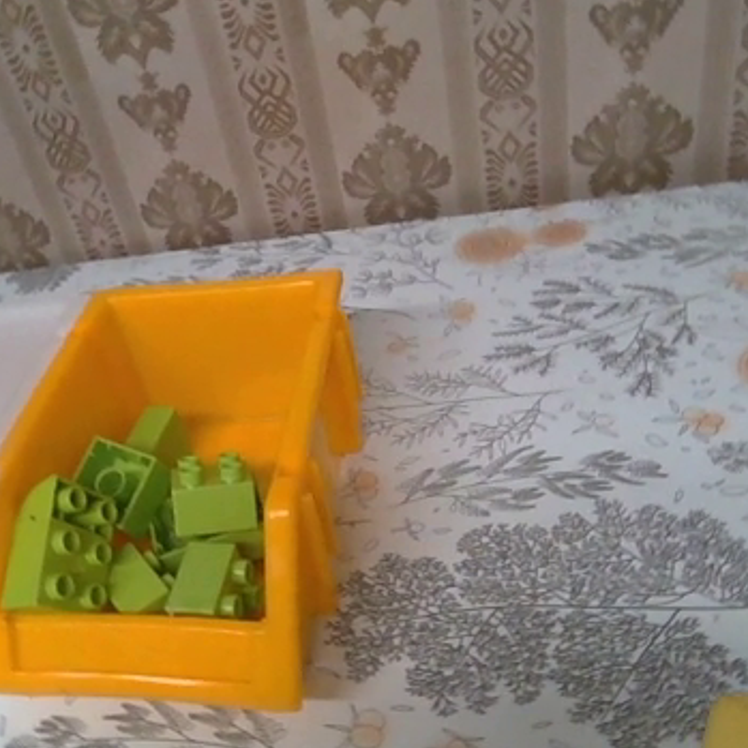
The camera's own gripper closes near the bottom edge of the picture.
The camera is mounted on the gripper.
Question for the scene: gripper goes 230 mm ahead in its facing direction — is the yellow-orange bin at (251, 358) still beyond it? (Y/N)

Y.

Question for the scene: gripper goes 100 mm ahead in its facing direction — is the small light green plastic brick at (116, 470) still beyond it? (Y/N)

Y.

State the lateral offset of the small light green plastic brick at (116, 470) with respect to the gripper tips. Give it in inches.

2.6 in to the left or so.

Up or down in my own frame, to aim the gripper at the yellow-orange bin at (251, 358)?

Shift down.

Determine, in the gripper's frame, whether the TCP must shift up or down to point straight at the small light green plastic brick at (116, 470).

It's down.

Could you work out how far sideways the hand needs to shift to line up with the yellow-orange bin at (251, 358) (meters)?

0.011 m to the left.

